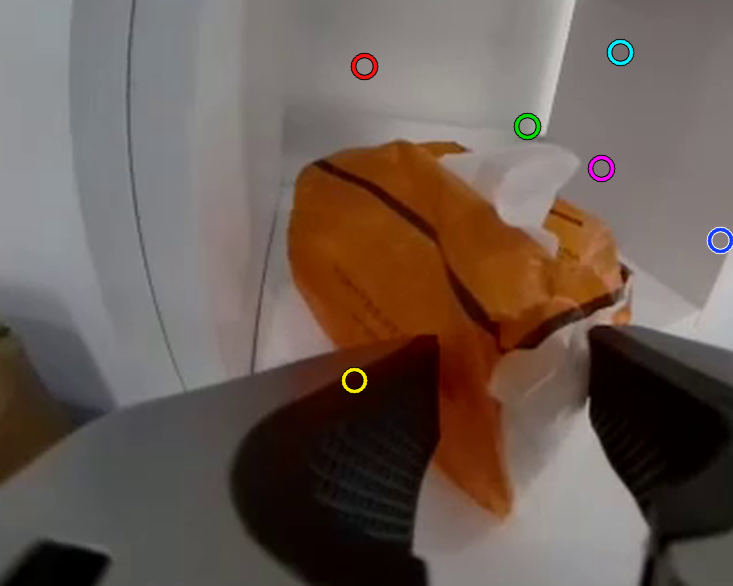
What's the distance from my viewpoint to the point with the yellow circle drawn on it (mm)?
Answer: From the viewpoint of this photo, the point with the yellow circle drawn on it is 63 millimeters away.
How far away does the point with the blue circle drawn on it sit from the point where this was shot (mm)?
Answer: The estimated depth of the point with the blue circle drawn on it from the camera is 146 millimeters.
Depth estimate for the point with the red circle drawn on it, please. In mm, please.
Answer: The range from the camera to the point with the red circle drawn on it is 263 millimeters.
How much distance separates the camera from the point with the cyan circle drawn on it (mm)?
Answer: The point with the cyan circle drawn on it has a depth from the camera of 183 millimeters.
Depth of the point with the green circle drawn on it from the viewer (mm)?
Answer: From the viewpoint of this photo, the point with the green circle drawn on it is 306 millimeters away.
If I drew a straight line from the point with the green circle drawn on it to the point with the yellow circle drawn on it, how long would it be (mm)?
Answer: The Euclidean distance from the point with the green circle drawn on it to the point with the yellow circle drawn on it measures 345 millimeters.
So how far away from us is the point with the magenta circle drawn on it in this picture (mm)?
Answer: Along the camera's viewing axis, the point with the magenta circle drawn on it is 236 millimeters out.
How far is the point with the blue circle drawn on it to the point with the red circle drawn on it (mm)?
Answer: The Euclidean distance from the point with the blue circle drawn on it to the point with the red circle drawn on it measures 308 millimeters.
